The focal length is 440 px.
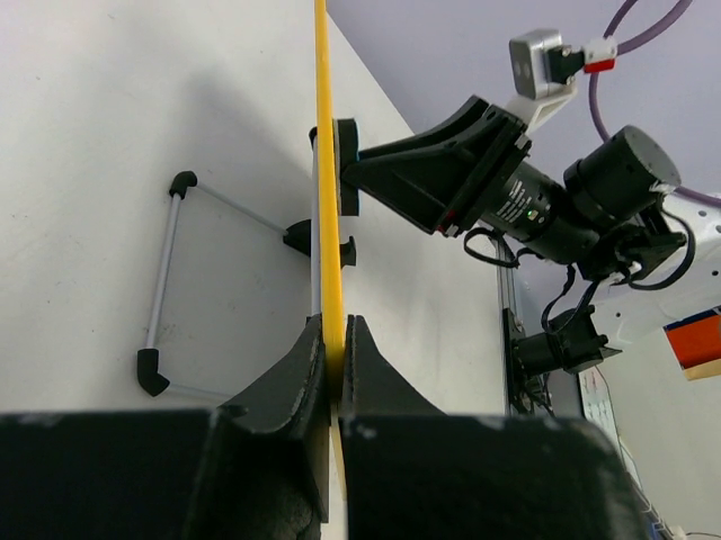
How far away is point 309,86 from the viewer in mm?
547

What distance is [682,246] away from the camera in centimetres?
39.6

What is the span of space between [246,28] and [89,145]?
0.289m

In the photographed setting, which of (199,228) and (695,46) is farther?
(695,46)

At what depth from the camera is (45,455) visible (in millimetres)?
34

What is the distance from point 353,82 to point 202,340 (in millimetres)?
519

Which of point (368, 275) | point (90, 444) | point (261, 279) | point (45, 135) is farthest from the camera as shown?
point (368, 275)

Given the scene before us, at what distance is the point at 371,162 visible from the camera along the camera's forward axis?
328 millimetres

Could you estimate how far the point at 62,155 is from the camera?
25.7cm

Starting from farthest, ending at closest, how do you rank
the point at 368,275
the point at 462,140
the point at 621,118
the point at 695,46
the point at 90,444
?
the point at 621,118
the point at 695,46
the point at 368,275
the point at 462,140
the point at 90,444

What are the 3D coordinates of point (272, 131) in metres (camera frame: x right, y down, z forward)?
(-0.086, -0.144, 0.442)

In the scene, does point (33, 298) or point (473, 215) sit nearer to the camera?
point (33, 298)

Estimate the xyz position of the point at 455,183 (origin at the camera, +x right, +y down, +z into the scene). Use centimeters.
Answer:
(7.2, -6.7, 32.5)

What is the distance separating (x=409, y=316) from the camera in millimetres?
508

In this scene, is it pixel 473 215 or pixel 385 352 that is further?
pixel 385 352

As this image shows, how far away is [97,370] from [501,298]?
0.711 meters

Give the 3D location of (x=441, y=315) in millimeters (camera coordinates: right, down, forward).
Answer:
(108, 53, 577)

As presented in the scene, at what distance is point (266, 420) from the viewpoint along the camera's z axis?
7.1 centimetres

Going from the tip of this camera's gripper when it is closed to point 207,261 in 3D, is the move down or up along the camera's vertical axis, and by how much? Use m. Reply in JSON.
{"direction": "up", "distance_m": 0.027}

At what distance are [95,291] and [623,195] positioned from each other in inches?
13.64

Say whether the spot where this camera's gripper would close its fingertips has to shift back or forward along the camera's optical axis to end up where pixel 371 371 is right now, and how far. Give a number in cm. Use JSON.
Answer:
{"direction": "back", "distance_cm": 5.2}

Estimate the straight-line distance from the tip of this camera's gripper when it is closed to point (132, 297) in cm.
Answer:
16.5

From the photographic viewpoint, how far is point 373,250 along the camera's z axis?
50.2 centimetres

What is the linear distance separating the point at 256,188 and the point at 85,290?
0.181 m

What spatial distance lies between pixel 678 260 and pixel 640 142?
168 millimetres

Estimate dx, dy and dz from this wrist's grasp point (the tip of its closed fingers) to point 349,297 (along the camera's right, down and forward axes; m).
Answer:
(-0.003, 0.005, 0.277)

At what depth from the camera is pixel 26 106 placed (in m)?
0.252
